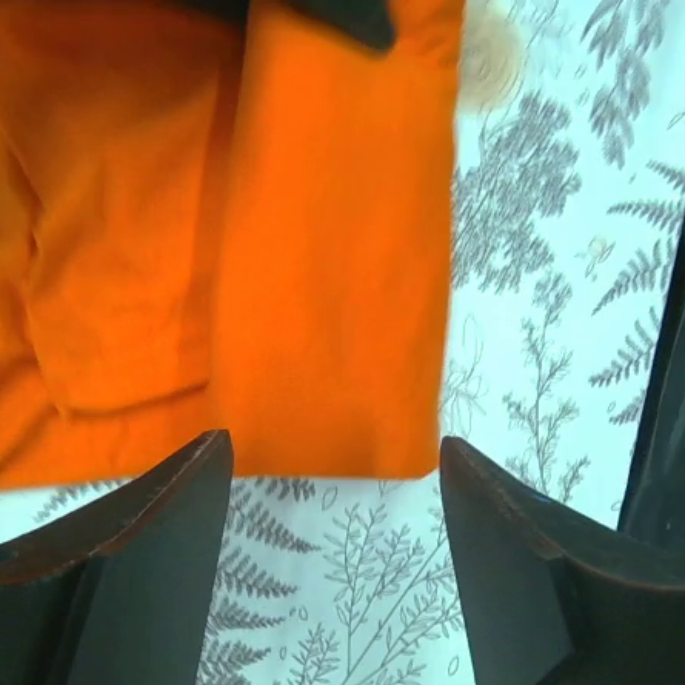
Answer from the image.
After a quarter turn to the left, which edge would the cloth at [594, 85] be closer to, the top or bottom? Return JSON. Answer: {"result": "top"}
If the robot was trying to centre the orange t-shirt at [171, 230], did its aim overshoot to the right? Return JSON. Answer: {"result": "yes"}
Hit the cloth at [594, 85] from its left side, as seen in the image: would it move toward the picture's middle? Return JSON. Answer: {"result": "no"}
